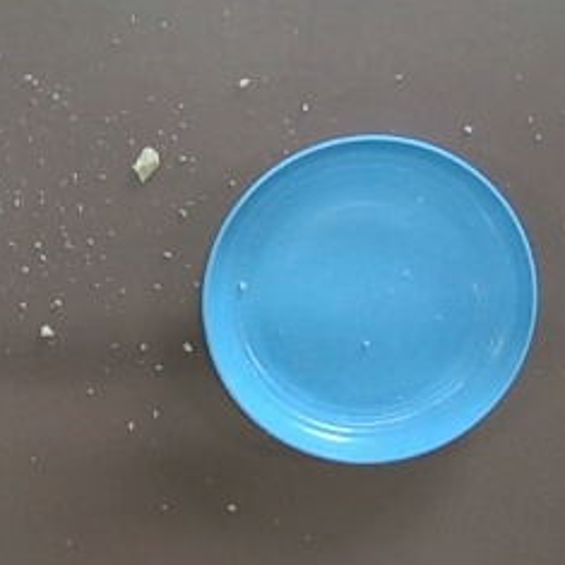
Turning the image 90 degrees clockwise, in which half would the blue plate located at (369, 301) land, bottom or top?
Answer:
Bottom.
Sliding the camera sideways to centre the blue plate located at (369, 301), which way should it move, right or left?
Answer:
Right.
